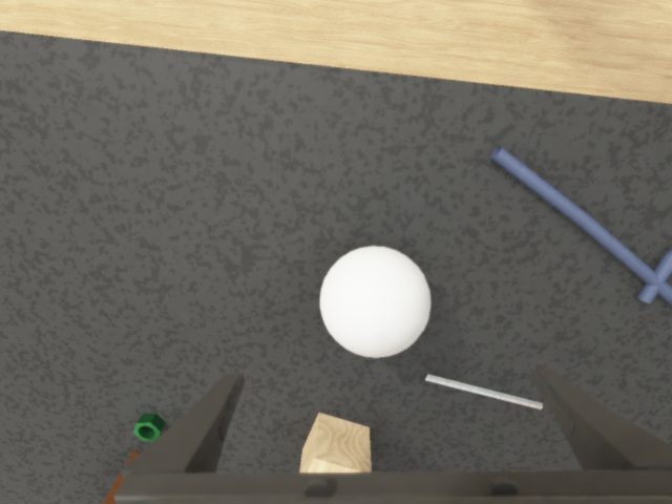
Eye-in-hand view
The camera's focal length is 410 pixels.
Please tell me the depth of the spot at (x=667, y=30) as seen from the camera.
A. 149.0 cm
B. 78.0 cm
B.

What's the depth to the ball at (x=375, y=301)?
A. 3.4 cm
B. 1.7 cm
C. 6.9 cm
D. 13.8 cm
D.

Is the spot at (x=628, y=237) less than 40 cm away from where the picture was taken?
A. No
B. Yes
B.

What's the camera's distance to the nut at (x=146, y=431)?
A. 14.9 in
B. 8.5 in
B.

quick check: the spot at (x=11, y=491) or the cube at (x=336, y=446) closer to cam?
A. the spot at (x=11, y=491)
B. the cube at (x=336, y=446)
B.

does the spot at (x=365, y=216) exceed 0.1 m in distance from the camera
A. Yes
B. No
A.

